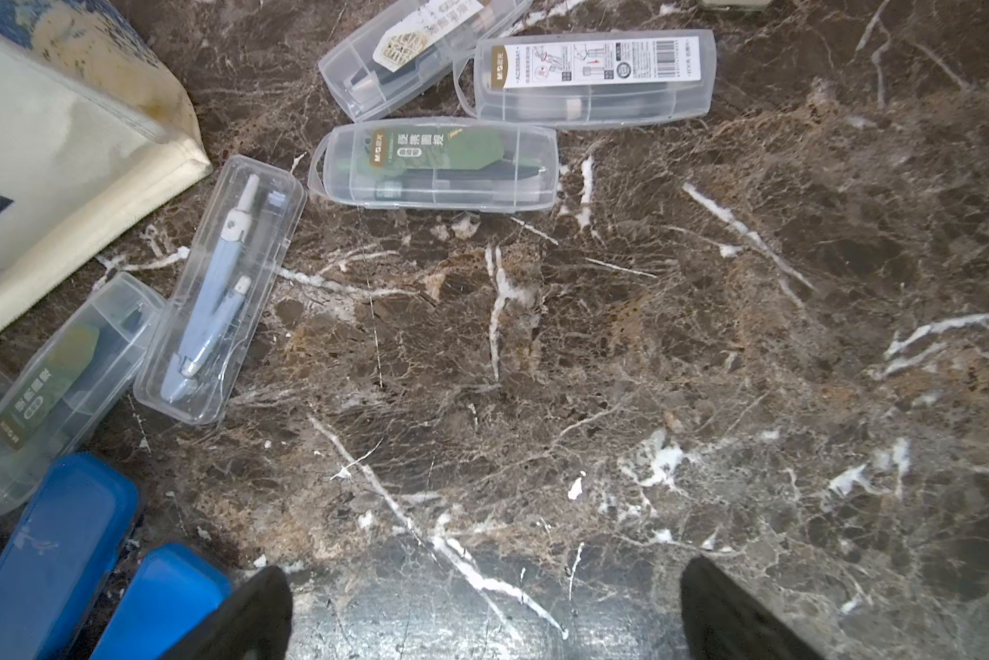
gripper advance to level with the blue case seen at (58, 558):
7.6 centimeters
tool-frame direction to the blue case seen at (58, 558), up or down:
down
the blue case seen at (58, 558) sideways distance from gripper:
left 22.0 centimeters
